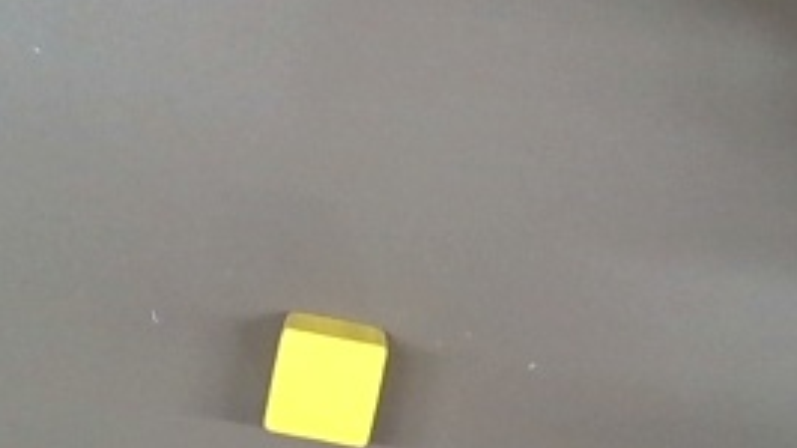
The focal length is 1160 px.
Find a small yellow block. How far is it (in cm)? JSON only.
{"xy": [329, 362], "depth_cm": 53.5}
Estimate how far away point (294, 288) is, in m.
0.581
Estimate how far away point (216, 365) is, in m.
0.584
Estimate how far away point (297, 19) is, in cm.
56.8
